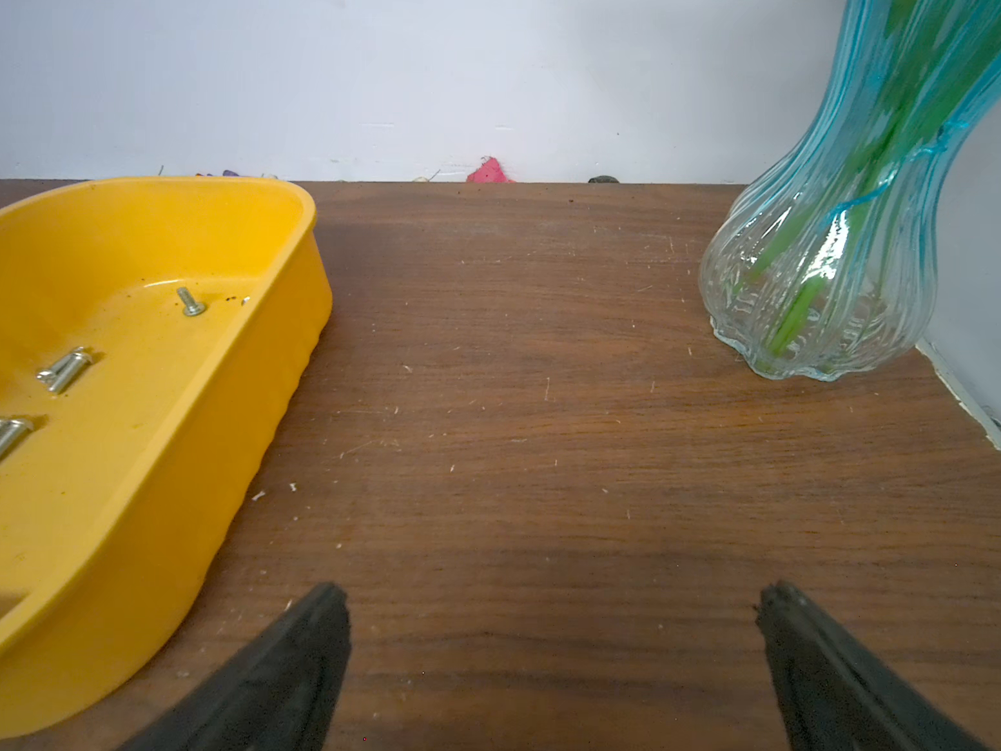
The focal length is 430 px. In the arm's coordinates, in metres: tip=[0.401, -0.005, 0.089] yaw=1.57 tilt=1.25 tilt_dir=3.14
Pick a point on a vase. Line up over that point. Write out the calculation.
Vase: at (819, 276)
Where the gripper would land: (545, 697)
Offset right in the picture ~ 0.130 m
Offset up in the picture ~ 0.148 m
Picture right, in the arm's axes = (cos(yaw), sin(yaw)) = (cos(1.57), sin(1.57)) = (0.001, 1.000)
Picture up, in the arm's axes = (-sin(yaw), cos(yaw)) = (-1.000, 0.001)
Move = offset right * picture right + offset up * picture up = 0.130 * (0.001, 1.000) + 0.148 * (-1.000, 0.001) = (-0.148, 0.130) m
Goal = tip + move = (0.401, -0.005) + (-0.148, 0.130) = (0.253, 0.125) m
Distance to move = sqrt((-0.148)**2 + 0.130**2) = 0.197 m
Lined up to begin with (within 0.02 m)? 0.197 >= 0.02, so no
